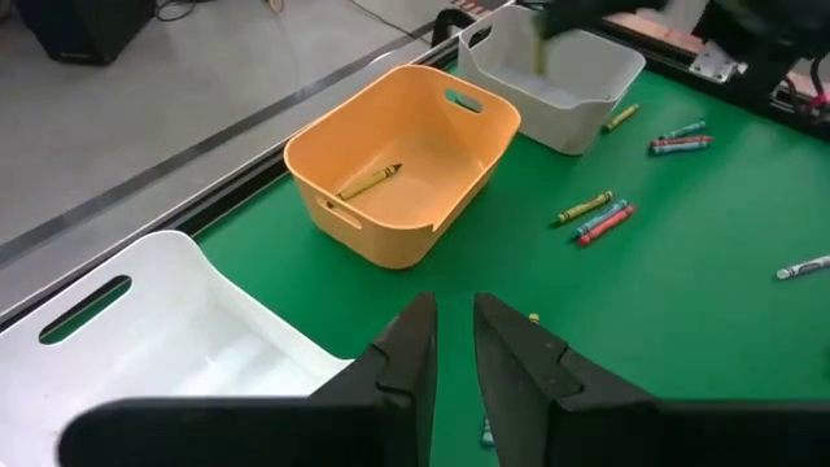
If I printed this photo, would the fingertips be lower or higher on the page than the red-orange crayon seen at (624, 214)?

lower

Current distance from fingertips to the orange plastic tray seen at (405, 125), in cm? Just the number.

39.5

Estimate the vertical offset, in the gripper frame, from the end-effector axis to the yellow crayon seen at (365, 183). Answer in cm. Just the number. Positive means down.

3.9

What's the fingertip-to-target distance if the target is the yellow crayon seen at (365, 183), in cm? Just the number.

33.2

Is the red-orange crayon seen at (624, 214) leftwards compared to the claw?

no

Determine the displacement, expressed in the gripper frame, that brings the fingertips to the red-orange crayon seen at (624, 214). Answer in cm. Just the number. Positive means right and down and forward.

20.1, 7.0, 31.9

